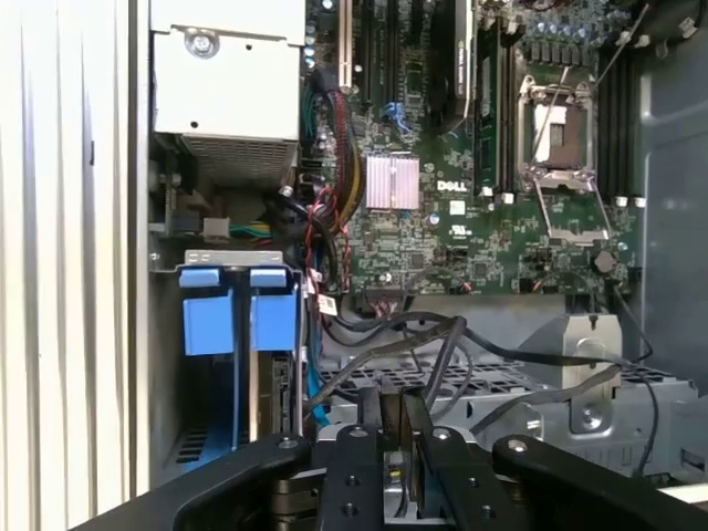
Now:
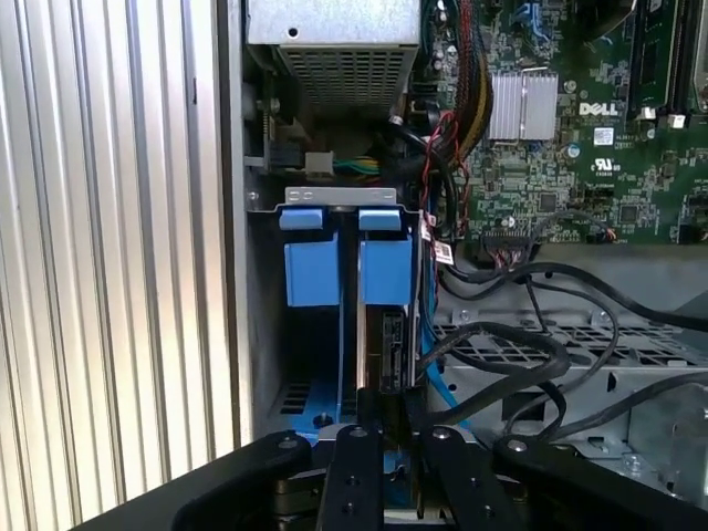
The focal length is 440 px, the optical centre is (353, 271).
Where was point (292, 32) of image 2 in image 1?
[193, 125]
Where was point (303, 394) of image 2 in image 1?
[199, 442]
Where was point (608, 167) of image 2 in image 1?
[463, 232]
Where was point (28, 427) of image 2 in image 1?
out of view
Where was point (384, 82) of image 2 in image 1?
[273, 162]
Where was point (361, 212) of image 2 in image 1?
[252, 272]
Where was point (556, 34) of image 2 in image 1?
[417, 127]
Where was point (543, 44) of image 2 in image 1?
[407, 134]
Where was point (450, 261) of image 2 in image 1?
[334, 312]
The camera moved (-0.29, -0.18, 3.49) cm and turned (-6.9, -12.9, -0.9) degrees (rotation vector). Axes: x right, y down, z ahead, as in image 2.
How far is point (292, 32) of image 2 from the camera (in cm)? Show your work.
In image 1: (193, 125)
Lens distortion: small
Without the rotation = (193, 125) rotated by (6.9, 12.9, 0.9) degrees = (296, 71)
Disparity in y = 71 - 32 = 39 px
Pixels from centre = 71 - 271 = -200 px
Depth = (focal length × move down - pixels from centre × move ahead) / disparity = (440 × (-0.18) - (-200) × 3.49) / 39 = (-79.2 - (-698)) / 39 = 618.8 / 39 = 15.9 cm
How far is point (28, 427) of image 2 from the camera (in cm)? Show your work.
In image 1: out of view, so can't triangulate
Depth by eye ≈ 34.8 cm
